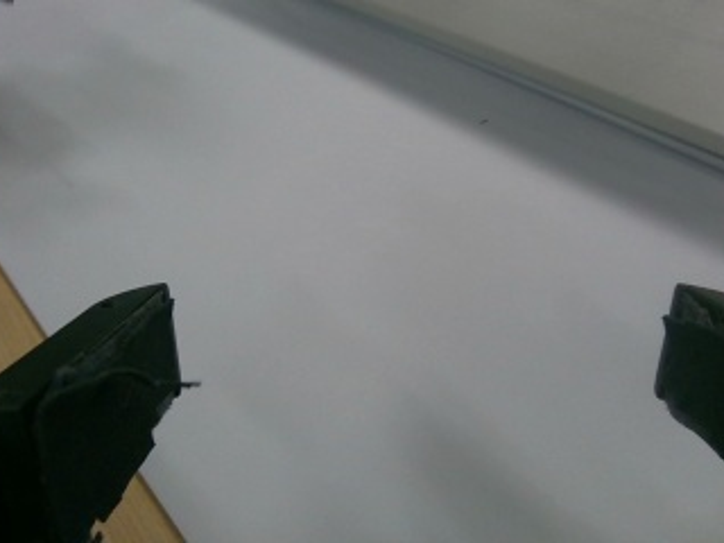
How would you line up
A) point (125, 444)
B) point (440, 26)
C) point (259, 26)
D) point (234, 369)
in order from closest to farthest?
point (125, 444)
point (234, 369)
point (440, 26)
point (259, 26)

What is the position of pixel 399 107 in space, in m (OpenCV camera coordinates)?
(0.019, -0.085, 0.253)

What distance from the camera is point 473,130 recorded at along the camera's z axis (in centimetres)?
23.7

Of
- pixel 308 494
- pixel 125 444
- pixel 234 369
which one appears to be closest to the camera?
pixel 125 444

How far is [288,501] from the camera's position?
0.151 metres

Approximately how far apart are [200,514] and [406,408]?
0.235 feet

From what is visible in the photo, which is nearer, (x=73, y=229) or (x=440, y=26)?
(x=73, y=229)

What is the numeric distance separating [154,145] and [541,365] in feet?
0.700

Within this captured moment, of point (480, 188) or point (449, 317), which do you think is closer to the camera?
point (449, 317)

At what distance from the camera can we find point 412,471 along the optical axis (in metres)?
0.152

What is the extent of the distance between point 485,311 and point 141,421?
132 millimetres

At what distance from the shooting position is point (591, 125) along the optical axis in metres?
0.231

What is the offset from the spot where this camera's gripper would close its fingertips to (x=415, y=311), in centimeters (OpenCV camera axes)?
(0.9, 0.8, 7.1)

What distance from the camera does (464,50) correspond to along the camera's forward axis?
0.262m

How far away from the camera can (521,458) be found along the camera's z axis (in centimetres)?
15.0

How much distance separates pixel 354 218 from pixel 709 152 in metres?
0.154

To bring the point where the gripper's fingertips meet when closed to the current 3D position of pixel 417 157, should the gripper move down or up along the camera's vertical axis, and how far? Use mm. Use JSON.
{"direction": "up", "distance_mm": 60}

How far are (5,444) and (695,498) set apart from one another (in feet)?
0.546

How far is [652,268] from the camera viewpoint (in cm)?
18.4

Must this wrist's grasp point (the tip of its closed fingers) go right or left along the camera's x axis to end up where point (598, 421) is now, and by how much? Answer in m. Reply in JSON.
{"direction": "right", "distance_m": 0.064}

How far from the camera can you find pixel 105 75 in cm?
30.0

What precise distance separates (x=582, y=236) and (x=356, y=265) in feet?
0.301

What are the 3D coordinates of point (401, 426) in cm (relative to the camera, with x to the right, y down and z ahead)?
(1.3, 5.0, 16.0)

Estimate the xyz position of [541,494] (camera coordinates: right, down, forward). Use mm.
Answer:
(53, 66, 144)

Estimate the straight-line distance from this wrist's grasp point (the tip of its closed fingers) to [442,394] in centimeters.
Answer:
6.5

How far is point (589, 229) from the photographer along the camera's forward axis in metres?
0.197

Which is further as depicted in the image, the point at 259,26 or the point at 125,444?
the point at 259,26
